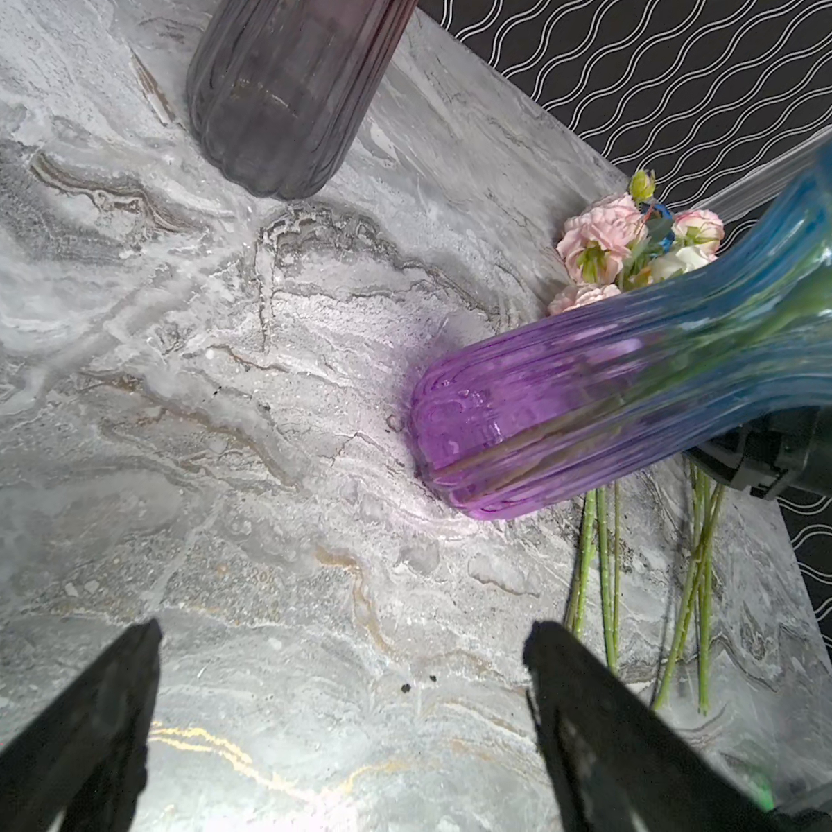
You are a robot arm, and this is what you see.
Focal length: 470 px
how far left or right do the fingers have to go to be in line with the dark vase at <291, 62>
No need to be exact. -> left by 3 cm
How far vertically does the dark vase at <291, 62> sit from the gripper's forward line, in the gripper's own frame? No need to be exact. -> up by 12 cm
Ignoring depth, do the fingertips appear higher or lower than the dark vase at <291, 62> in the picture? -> lower
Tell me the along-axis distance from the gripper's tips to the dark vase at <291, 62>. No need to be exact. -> 22 cm
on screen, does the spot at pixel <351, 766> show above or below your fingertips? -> below
